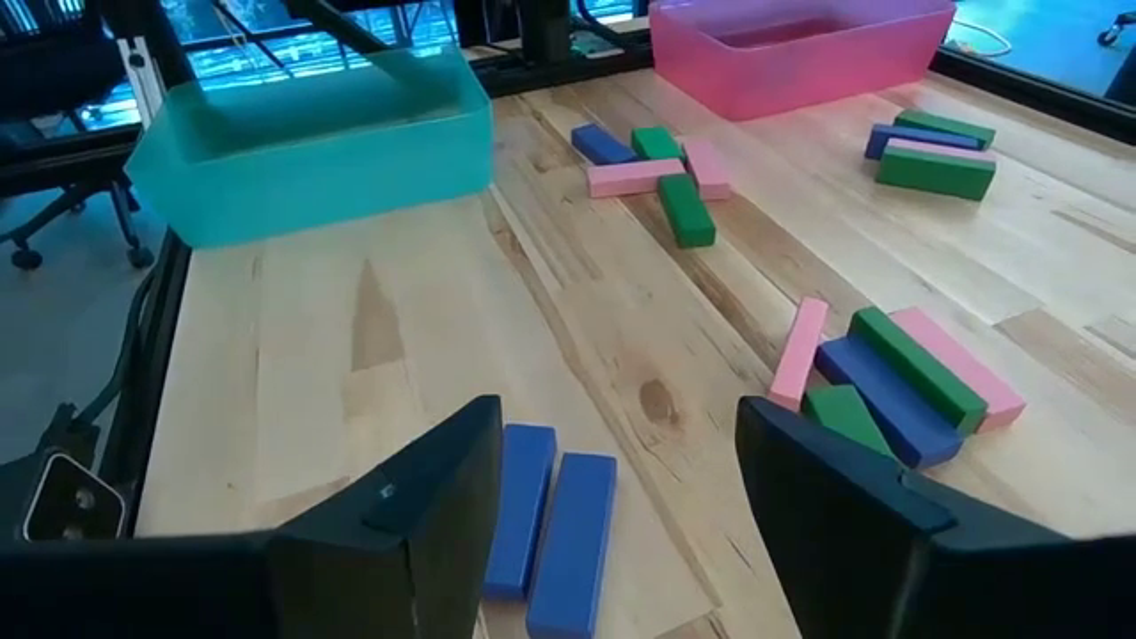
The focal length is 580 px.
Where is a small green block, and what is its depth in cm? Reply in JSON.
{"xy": [835, 407], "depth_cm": 26.9}
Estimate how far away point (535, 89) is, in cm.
62.5
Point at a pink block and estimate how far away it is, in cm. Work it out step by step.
Location: (1007, 405)
Edges: (896, 310), (1009, 423)
Size in the image = sqrt((1009 - 896)^2 + (423 - 310)^2) = 160 px
Actual size ≈ 7.5 cm
Depth = focal length * actual size / size in the image = 580 * 7.5 / 160 = 27.2 cm
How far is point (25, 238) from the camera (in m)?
1.980
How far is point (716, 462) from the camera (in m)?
0.269
